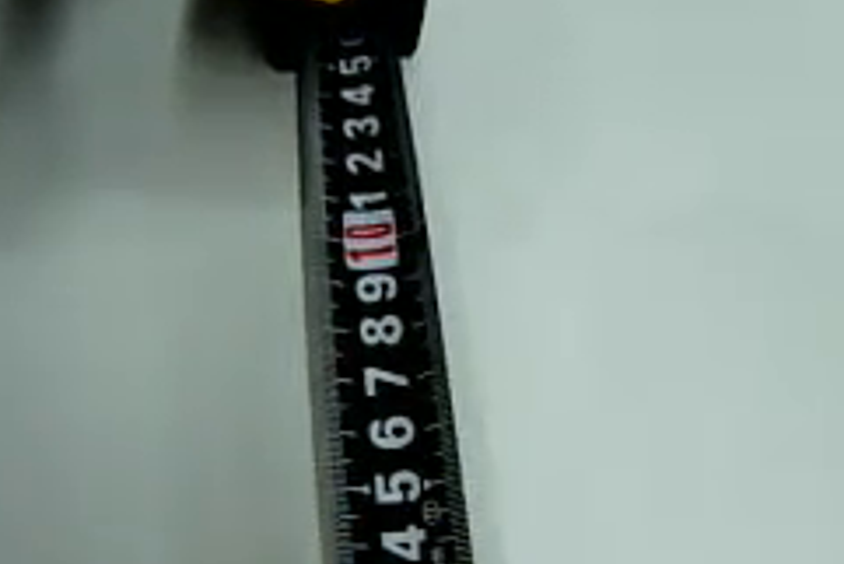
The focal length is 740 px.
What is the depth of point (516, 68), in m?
0.18
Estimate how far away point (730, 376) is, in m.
0.15
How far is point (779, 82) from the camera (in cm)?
17.6
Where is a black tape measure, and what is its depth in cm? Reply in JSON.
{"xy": [397, 527], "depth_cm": 11.6}
